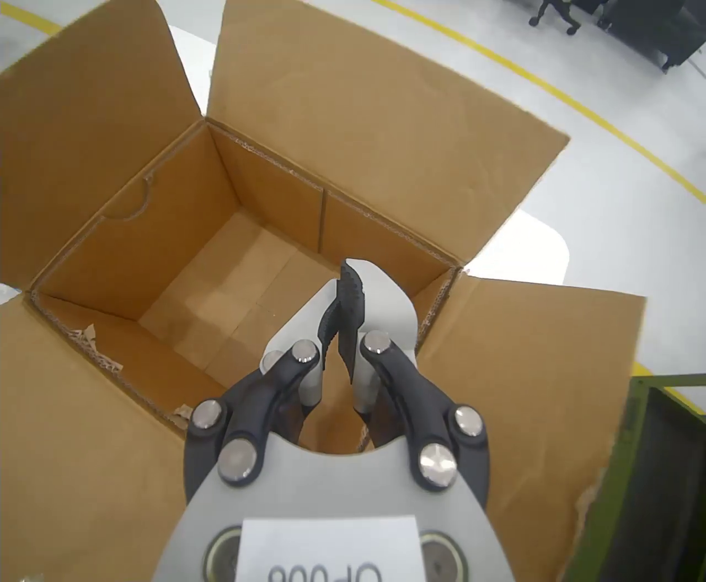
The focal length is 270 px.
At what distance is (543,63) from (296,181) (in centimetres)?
246.6

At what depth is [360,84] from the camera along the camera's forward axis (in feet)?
0.683

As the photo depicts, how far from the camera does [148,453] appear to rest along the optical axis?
0.163 m

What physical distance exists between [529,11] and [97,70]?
3.146 m

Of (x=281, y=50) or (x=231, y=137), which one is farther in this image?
(x=231, y=137)

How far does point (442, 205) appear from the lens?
0.225 m

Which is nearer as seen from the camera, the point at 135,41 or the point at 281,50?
the point at 135,41

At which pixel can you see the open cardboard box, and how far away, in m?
(182, 219), 0.317 m

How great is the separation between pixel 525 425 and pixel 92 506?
250 mm

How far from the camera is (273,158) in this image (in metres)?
0.263

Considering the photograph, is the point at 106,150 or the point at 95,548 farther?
the point at 106,150

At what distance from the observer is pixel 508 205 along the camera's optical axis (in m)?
0.206

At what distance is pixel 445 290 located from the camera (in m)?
0.240

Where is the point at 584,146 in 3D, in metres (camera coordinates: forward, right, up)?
(1.473, 1.479, 0.826)

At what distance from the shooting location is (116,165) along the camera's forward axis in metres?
0.215

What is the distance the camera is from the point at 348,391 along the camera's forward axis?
34.7 centimetres

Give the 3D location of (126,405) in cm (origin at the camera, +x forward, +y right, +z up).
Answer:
(17.5, -14.7, -8.5)

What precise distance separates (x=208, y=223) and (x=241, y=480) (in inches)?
14.75
